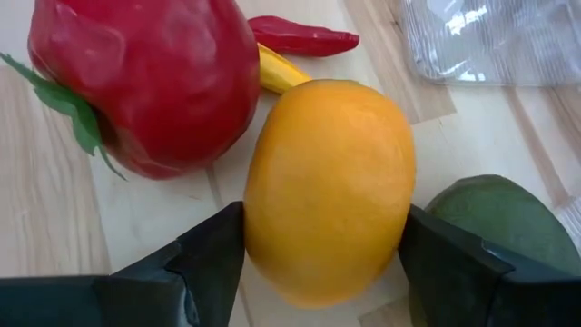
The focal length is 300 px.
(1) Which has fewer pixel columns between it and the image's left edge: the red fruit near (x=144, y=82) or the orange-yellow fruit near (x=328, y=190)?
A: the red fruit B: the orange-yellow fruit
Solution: A
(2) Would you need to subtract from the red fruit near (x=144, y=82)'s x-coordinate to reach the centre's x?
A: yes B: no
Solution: B
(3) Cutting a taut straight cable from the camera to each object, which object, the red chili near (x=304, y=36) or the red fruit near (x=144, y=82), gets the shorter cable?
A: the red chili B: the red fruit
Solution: B
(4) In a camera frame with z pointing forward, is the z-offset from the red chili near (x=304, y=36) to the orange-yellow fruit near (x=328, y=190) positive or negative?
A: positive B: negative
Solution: B
